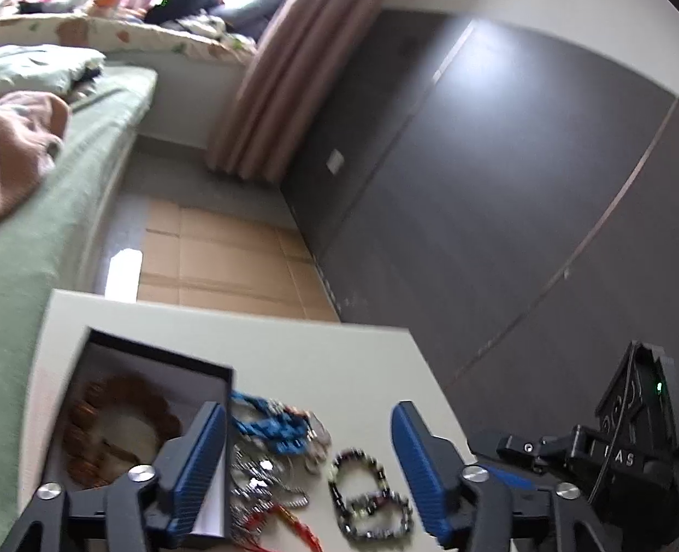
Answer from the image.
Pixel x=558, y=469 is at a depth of 135 millimeters.
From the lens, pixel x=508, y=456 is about 156 millimeters away.
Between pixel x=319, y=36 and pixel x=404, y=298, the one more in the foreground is pixel x=404, y=298.
